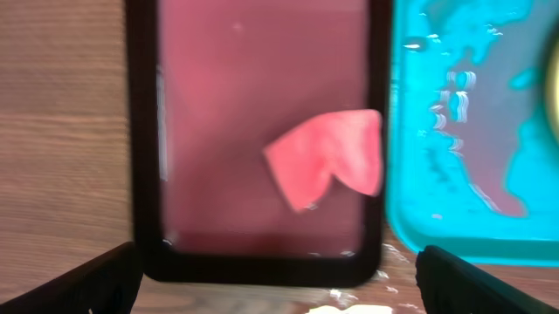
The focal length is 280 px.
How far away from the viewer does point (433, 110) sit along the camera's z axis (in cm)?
22.7

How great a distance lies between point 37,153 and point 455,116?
36.2cm

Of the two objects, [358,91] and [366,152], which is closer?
[366,152]

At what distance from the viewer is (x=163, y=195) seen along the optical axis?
24.4 centimetres

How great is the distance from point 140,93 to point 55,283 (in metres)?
0.183

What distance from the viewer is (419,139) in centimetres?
23.0

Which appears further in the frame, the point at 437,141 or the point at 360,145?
the point at 437,141

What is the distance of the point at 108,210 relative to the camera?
0.253 meters

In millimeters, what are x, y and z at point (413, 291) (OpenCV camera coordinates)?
(115, 116, 243)

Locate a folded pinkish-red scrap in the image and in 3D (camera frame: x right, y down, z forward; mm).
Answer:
(327,159), at (33, 1, 200)

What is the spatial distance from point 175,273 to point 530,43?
0.333m

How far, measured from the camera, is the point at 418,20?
222 mm

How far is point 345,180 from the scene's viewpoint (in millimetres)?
196

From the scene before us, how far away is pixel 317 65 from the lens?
0.228 meters

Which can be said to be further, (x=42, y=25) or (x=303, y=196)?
(x=42, y=25)

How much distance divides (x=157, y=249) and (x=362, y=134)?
19.1 centimetres

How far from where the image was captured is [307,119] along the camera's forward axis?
232mm

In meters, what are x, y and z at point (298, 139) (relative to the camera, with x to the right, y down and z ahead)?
(0.013, -0.014, 0.208)
